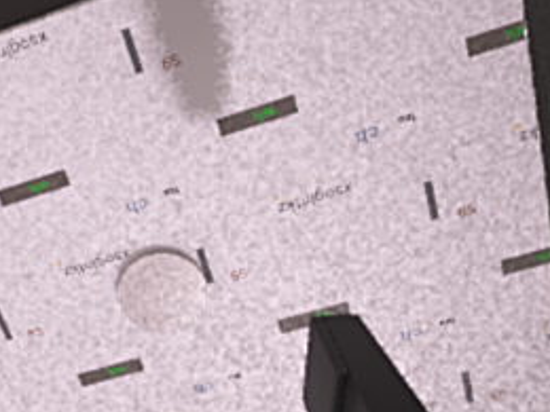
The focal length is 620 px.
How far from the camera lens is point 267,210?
17.2cm

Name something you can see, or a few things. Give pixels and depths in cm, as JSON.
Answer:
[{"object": "box", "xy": [113, 146], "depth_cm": 15.8}, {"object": "coin", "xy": [161, 290], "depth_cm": 17.3}]

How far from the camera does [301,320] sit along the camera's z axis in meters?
0.186

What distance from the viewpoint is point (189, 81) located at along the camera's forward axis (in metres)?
0.156

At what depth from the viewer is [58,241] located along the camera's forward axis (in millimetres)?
165

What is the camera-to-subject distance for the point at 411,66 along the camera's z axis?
0.165m

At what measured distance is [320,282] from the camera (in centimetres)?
18.3

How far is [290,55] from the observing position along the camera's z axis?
6.25 inches
